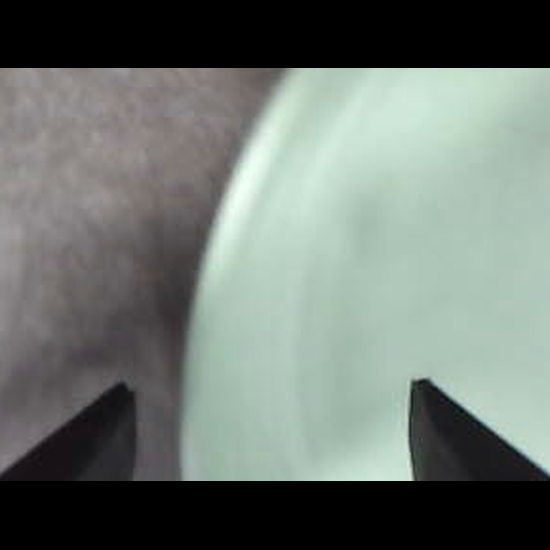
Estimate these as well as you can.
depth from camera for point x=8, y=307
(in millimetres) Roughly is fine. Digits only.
138

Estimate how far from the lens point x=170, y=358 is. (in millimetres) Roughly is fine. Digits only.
147

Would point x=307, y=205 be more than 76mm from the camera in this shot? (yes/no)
yes

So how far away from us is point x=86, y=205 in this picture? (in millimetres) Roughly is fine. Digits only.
135

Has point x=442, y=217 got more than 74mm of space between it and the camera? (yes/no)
yes

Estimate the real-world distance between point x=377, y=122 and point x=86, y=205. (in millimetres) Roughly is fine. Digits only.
48

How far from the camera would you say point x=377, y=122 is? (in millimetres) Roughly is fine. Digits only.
135

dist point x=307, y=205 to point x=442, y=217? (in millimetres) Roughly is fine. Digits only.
25

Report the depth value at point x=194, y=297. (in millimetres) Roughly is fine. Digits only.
144

